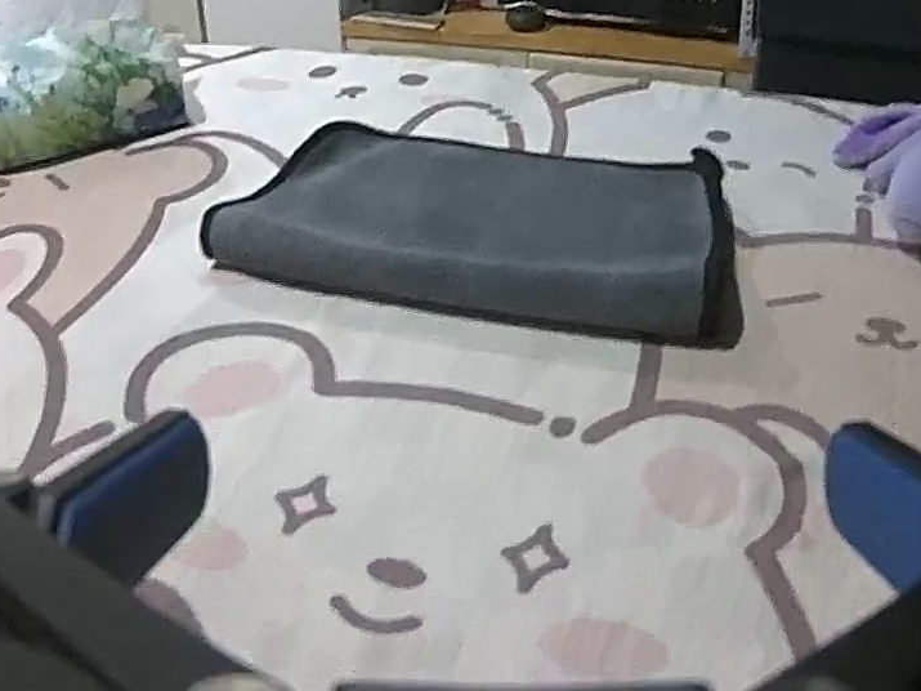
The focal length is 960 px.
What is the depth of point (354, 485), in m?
0.409
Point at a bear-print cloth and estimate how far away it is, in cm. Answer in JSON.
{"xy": [438, 496], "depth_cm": 40.5}
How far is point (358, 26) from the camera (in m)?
2.495
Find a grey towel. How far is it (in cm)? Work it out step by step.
Location: (424, 222)
Edge pixels: (213, 207), (732, 249)
Span in pixels = sqrt((732 - 213)**2 + (249 - 207)**2) = 521 px
Actual span ~ 31.1 cm
Depth = focal length * actual span / span in pixels = 960 * 31.1 / 521 = 57.3 cm
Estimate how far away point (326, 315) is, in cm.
52.0
